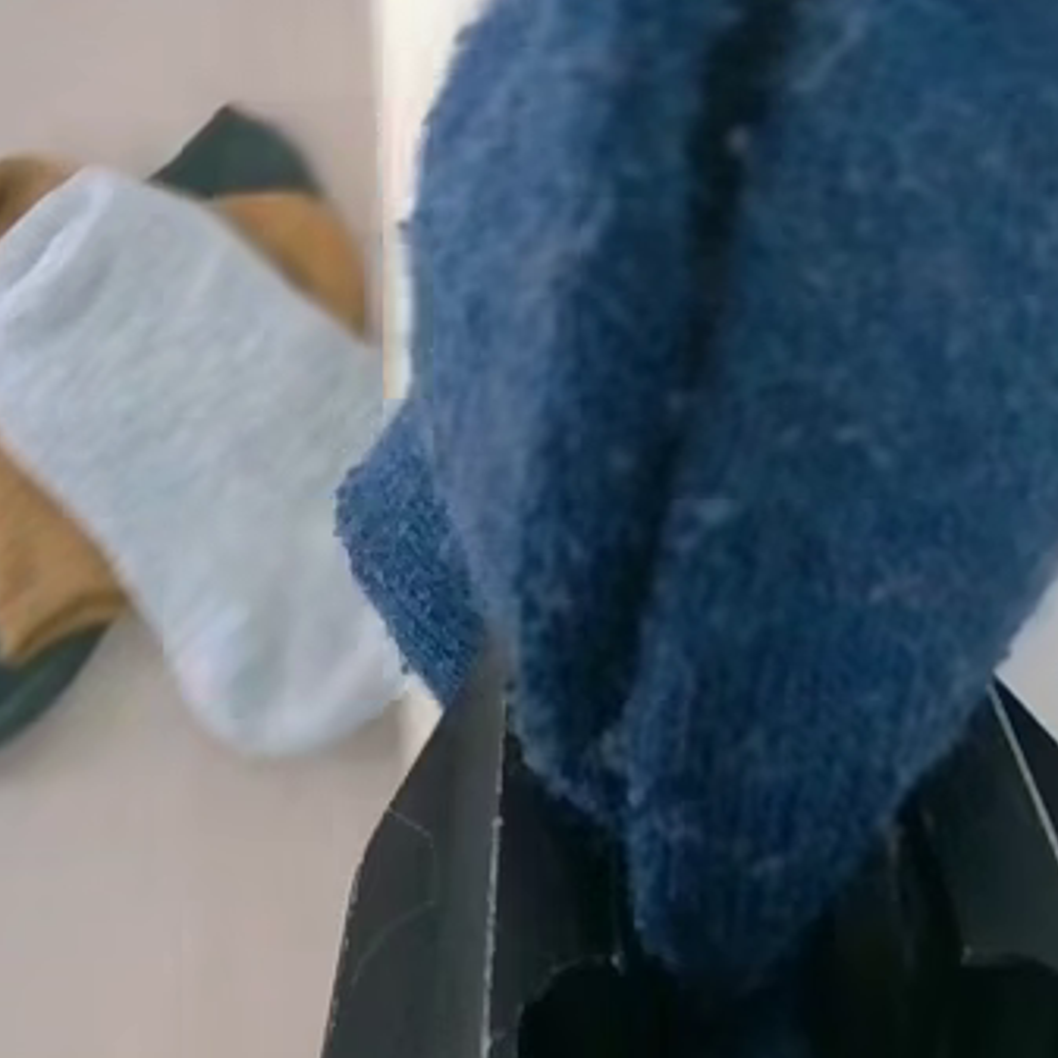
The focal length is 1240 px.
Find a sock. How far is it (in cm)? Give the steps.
Position in the image: (161, 384)
Edge pixels: (94, 539), (362, 348)
Apparent size = √((362 - 94)² + (539 - 348)²) = 329 px
Actual size ≈ 8.2 cm
Distance = focal length · actual size / apparent size = 1240 · 8.2 / 329 = 30.9 cm
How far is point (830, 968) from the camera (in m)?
0.06
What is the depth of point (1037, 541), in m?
0.06
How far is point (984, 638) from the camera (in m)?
0.06
